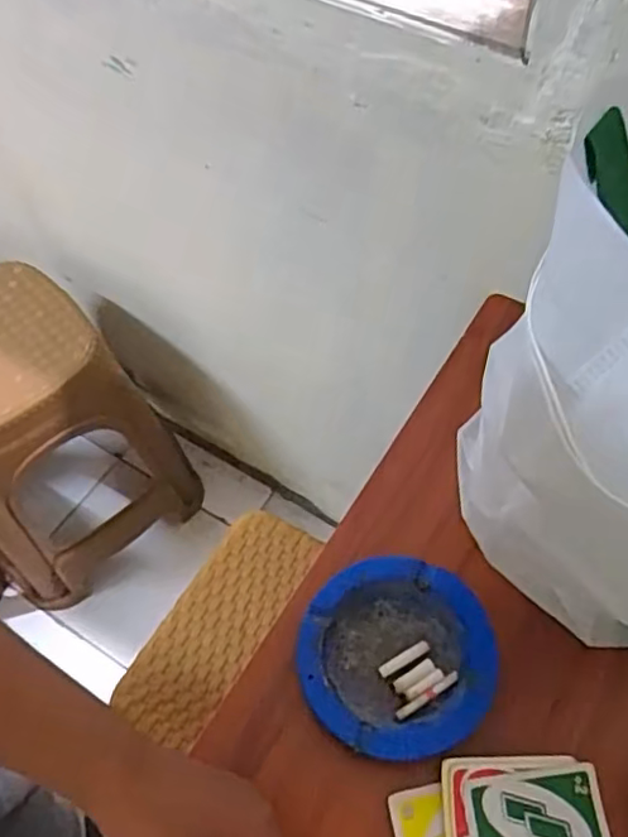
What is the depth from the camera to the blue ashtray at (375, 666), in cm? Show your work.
Opposite edges: (396, 555), (396, 762)
Actual size across the line of sight ≈ 14.0 cm
Size in the image = 762 − 555 = 207 px
Focal length ≈ 710 px
Depth = focal length × actual size / size in the image = 710 × 14.0 / 207 = 48.0 cm
